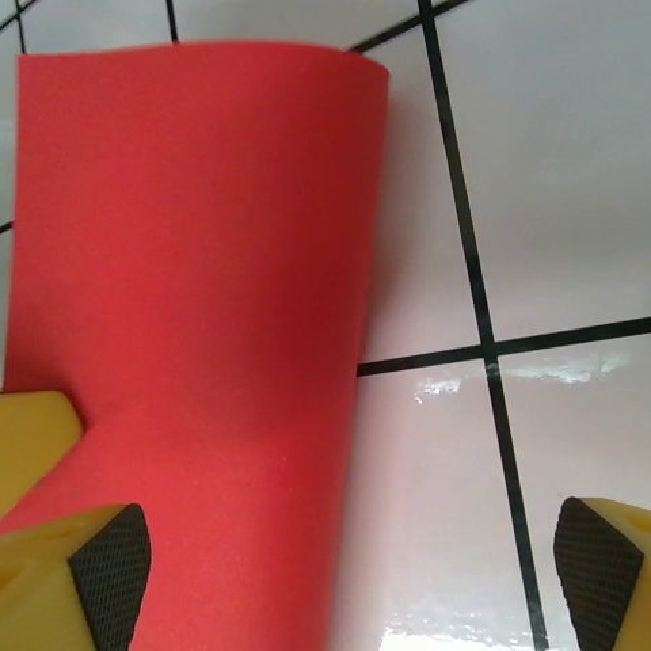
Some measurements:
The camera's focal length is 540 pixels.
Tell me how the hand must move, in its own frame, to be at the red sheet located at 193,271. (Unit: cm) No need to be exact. Left 4 centimeters / up 2 centimeters / forward 6 centimeters
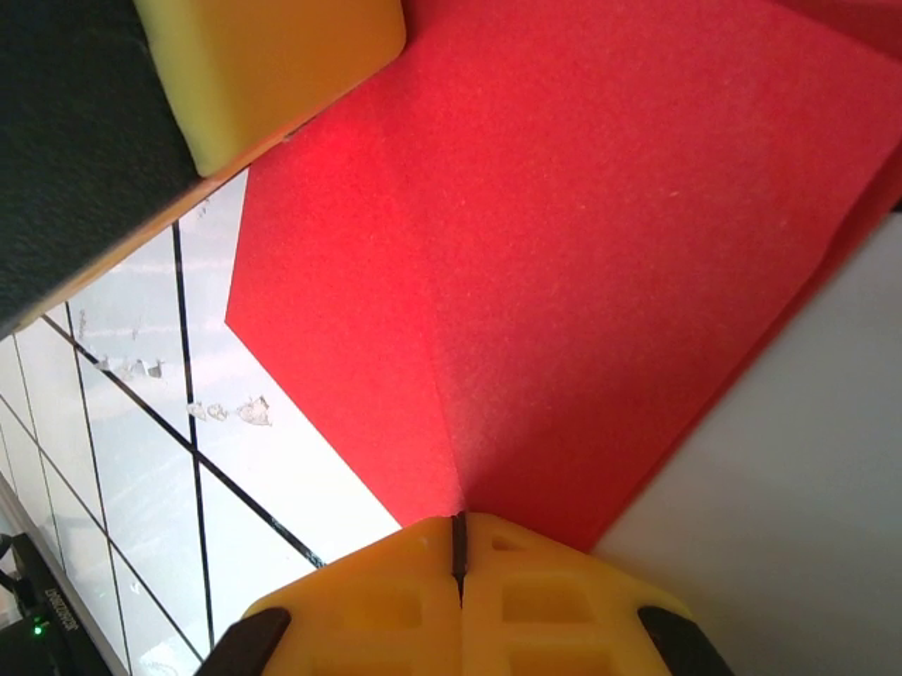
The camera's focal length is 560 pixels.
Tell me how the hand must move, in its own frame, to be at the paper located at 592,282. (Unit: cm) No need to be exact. Right 2 centimeters / up 5 centimeters / back 0 centimeters
